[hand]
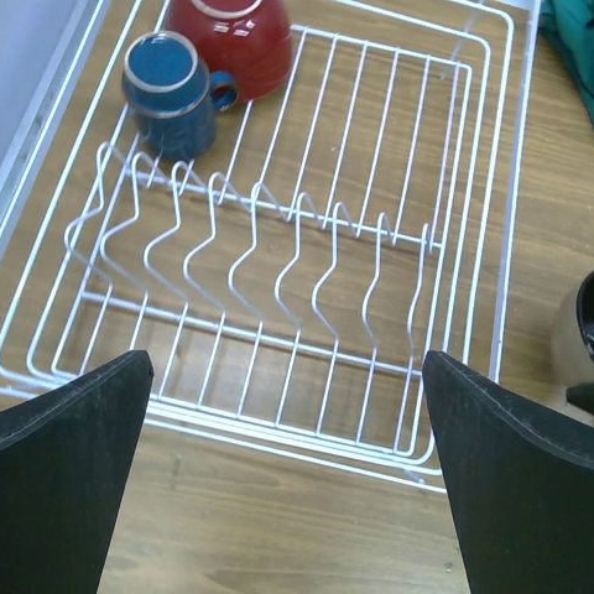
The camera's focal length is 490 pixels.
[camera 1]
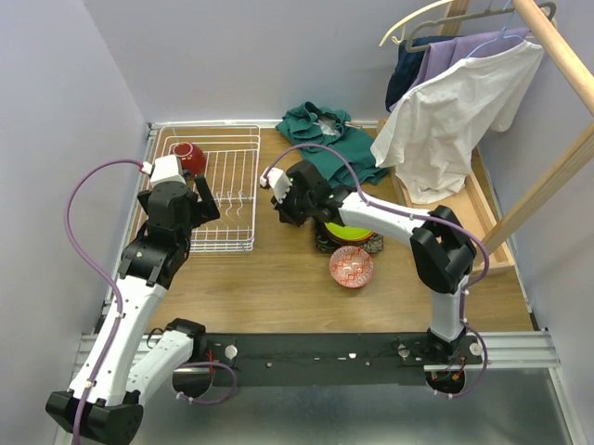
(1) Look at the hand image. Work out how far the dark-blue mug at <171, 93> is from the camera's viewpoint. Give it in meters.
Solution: About 0.337 m from the camera.
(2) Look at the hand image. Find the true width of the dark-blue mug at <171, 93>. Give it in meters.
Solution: I'd say 0.086 m.
